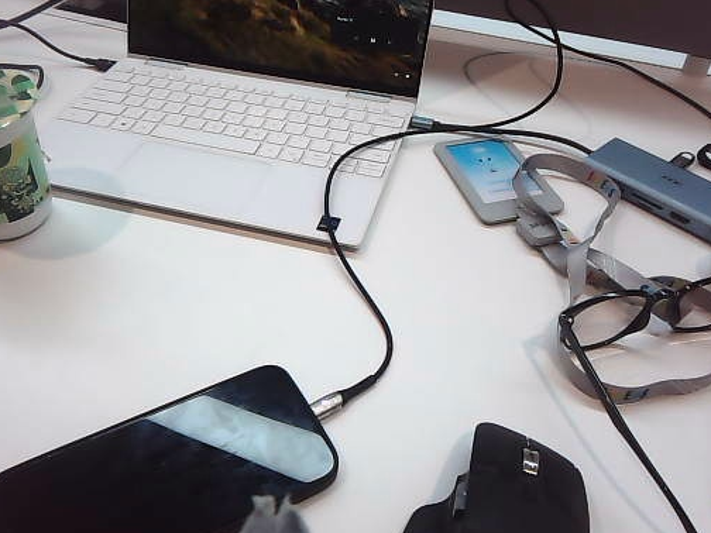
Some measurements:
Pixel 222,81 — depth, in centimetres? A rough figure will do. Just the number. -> 61
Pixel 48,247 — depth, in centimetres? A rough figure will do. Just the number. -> 45
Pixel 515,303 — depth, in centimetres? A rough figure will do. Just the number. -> 43
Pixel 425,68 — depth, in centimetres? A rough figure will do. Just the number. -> 66
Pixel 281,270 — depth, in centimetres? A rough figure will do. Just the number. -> 44
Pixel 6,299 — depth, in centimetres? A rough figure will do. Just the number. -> 41
